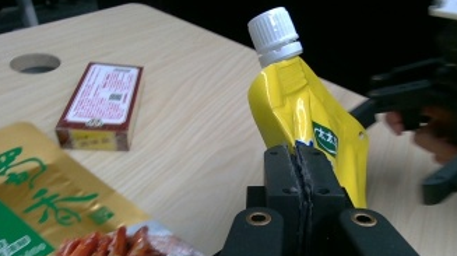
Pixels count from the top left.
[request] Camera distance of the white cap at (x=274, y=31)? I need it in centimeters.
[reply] The camera is 11.5 centimeters from the white cap at (x=274, y=31).
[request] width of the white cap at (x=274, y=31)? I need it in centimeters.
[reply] Around 1.7 centimeters across.
